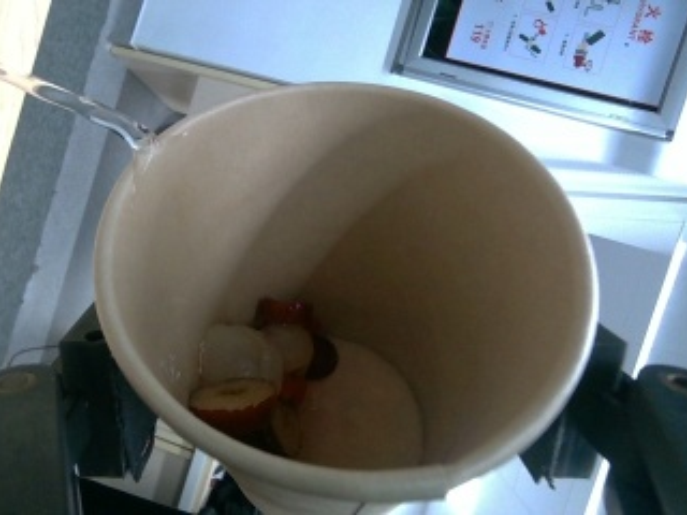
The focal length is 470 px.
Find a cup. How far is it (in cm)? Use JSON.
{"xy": [449, 239], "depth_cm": 10.0}
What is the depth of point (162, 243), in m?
0.09
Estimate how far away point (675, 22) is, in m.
1.31
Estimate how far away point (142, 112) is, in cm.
184.8
